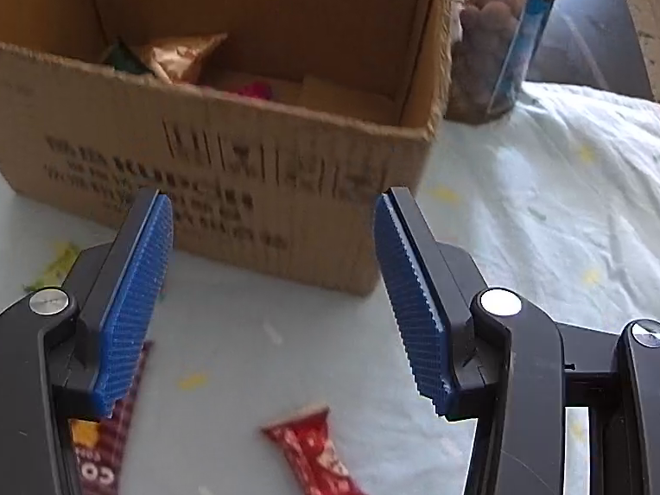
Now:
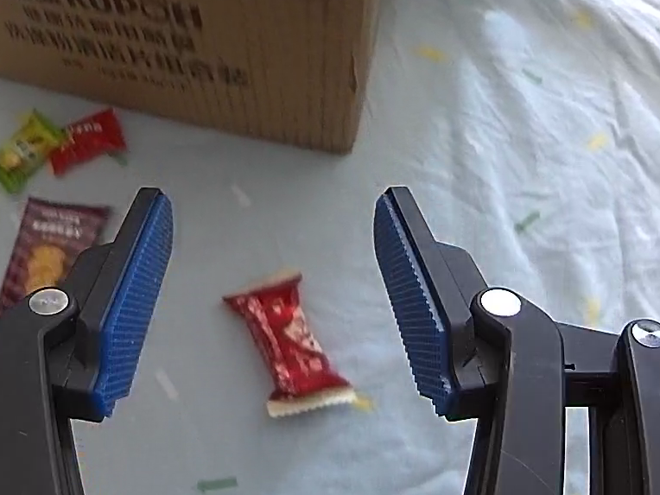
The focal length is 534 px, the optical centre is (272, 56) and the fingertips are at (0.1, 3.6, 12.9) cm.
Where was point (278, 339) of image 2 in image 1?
[311, 465]
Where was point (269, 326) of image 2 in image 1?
[303, 455]
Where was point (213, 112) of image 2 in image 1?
[248, 260]
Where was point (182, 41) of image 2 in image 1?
[230, 213]
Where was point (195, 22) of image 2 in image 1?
[246, 204]
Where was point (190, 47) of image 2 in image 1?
[236, 218]
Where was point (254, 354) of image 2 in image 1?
[289, 477]
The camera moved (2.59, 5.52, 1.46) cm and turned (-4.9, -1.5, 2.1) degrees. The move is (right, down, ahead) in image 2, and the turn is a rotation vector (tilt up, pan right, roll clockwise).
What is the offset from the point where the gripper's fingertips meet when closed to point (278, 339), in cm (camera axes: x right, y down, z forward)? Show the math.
Same point in image 1: (311, 465)
Lens distortion: too large to triangulate
Estimated depth ≈ 18.1 cm
Right of the camera ≈ 0.2 cm
Down from the camera ≈ 10.7 cm
Offset = (right, down, depth) − fingertips = (0.2, 10.7, 18.1) − (0.1, 3.6, 12.9) = (0.1, 7.1, 5.2) cm
Between the fingers? no
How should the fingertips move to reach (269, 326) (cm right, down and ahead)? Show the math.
Same point in image 1: (303, 455)
Lens distortion: too large to triangulate
Estimated depth ≈ 18.5 cm
Right of the camera ≈ -0.1 cm
Down from the camera ≈ 10.3 cm
Offset = (right, down, depth) − fingertips = (-0.1, 10.3, 18.5) − (0.1, 3.6, 12.9) = (-0.2, 6.7, 5.6) cm
Between the fingers? no
